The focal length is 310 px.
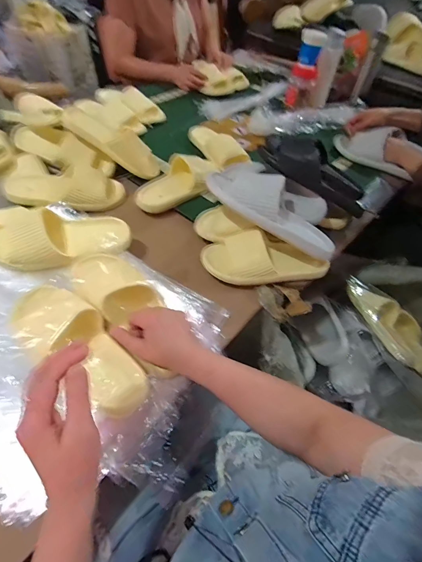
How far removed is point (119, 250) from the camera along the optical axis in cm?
56.9

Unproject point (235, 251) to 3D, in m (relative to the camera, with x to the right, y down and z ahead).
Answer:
(0.047, -0.057, 0.598)

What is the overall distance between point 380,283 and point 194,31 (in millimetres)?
1185

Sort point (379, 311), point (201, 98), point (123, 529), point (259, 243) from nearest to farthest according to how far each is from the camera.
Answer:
point (123, 529), point (259, 243), point (379, 311), point (201, 98)

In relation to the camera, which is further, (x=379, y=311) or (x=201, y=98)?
(x=201, y=98)

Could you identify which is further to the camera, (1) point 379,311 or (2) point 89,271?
(1) point 379,311

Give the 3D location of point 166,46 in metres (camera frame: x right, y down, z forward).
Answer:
(-0.173, -0.916, 1.195)

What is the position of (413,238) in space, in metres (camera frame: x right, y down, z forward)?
(0.702, -0.147, 1.069)

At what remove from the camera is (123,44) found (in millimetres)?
1184

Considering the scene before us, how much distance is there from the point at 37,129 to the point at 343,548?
0.96 metres

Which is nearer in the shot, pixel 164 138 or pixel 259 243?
pixel 259 243

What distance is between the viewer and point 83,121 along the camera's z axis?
0.71m

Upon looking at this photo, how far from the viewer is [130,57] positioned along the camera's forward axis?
120.0 centimetres

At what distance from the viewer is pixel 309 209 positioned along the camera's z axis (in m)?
0.68

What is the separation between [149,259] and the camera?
25.30 inches

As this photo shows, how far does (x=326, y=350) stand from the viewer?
71.1 centimetres

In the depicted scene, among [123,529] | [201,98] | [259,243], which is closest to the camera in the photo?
[123,529]

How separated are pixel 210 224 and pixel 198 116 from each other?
59.7cm

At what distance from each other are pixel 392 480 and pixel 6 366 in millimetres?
492

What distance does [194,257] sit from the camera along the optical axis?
2.094ft

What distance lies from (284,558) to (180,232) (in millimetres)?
555

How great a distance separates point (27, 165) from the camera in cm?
71.2

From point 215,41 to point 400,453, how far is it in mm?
1596
